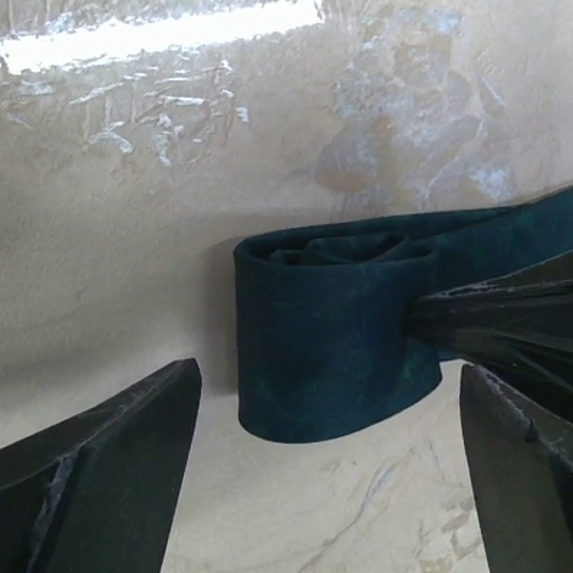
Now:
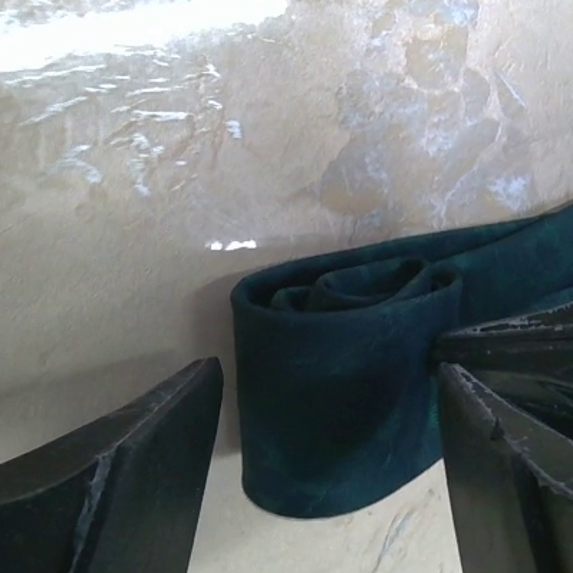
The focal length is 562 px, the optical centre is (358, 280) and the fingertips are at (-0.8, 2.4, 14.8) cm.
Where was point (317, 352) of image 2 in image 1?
[302, 297]
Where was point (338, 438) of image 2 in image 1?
[318, 374]
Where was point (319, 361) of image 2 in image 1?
[303, 305]
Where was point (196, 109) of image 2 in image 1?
[211, 96]
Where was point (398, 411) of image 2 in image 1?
[372, 357]
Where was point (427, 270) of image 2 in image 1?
[406, 242]
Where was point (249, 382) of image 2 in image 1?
[246, 321]
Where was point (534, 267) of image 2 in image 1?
[511, 250]
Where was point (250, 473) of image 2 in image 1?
[243, 402]
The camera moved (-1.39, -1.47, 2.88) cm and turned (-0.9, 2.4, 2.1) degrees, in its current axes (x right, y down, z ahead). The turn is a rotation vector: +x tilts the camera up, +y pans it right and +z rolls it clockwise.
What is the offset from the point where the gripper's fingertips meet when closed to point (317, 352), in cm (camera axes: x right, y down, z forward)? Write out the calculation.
In image 1: (302, 297)
Lens distortion: small
Corrected for the turn = (302, 297) rotated by (0.9, -2.4, -2.1) degrees = (279, 291)
Shift in y = 291 − 352 = -61 px
Pixels from centre = 291 − 280 = 11 px
Depth = (focal length × move down − pixels from centre × move ahead) ÷ shift = (562 × (-1.47) − 11 × 2.88) ÷ (-61) = (-826.14 − 31.68) ÷ (-61) = -857.82 ÷ (-61) = 14.1 cm
Right of the camera = (x − centre x) × depth ÷ focal length = (317 − 358) × 14.1 ÷ 562 = -1.0 cm
Down from the camera = (y − centre y) × depth ÷ focal length = (352 − 280) × 14.1 ÷ 562 = 1.8 cm
Offset = (right, down, depth) − fingertips = (-1.0, 1.8, 14.1) − (-0.8, 2.4, 14.8) = (-0.2, -0.6, -0.7) cm
Is that point where the fingertips would close? yes
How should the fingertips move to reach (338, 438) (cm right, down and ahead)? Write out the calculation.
In image 1: (318, 374)
Lens distortion: small
Corrected for the turn = (318, 374) rotated by (0.9, -2.4, -2.1) degrees = (298, 367)
Shift in y = 367 − 438 = -71 px
Pixels from centre = 367 − 280 = 87 px
Depth = (focal length × move down − pixels from centre × move ahead) ÷ shift = (562 × (-1.47) − 87 × 2.88) ÷ (-71) = (-826.14 − 250.56) ÷ (-71) = -1076.7 ÷ (-71) = 15.2 cm
Right of the camera = (x − centre x) × depth ÷ focal length = (338 − 358) × 15.2 ÷ 562 = -0.5 cm
Down from the camera = (y − centre y) × depth ÷ focal length = (438 − 280) × 15.2 ÷ 562 = 4.3 cm
Offset = (right, down, depth) − fingertips = (-0.5, 4.3, 15.2) − (-0.8, 2.4, 14.8) = (0.3, 1.9, 0.4) cm
Is that point where the fingertips would close? maybe
